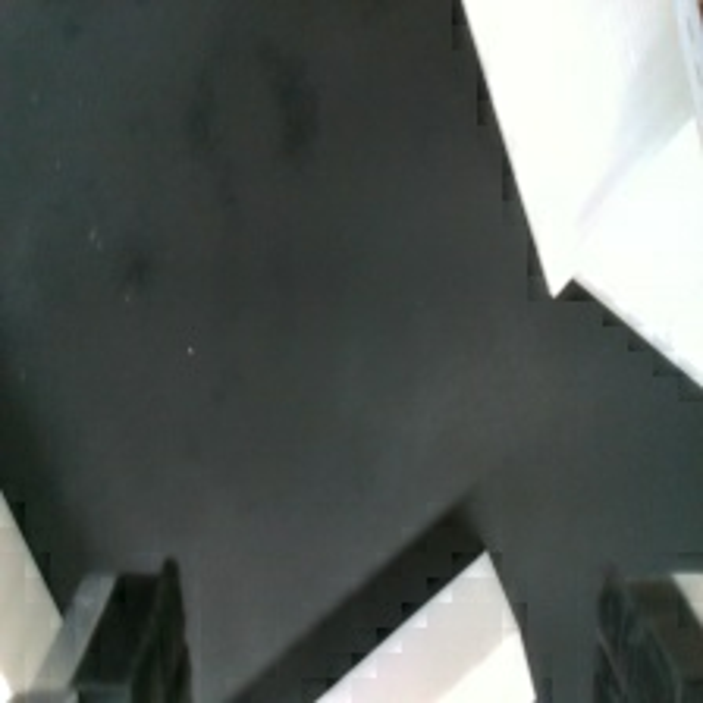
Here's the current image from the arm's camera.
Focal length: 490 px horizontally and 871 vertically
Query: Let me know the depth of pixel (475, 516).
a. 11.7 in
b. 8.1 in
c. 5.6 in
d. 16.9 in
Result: b. 8.1 in
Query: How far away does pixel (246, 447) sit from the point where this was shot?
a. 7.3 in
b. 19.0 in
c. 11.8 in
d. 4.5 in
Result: a. 7.3 in
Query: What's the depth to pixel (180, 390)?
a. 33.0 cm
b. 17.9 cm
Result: b. 17.9 cm
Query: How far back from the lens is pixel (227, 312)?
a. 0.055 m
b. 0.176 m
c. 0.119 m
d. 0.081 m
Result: b. 0.176 m
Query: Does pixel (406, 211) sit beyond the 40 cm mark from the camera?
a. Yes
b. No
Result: b. No
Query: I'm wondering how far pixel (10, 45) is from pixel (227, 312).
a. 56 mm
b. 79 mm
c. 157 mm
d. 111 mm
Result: b. 79 mm
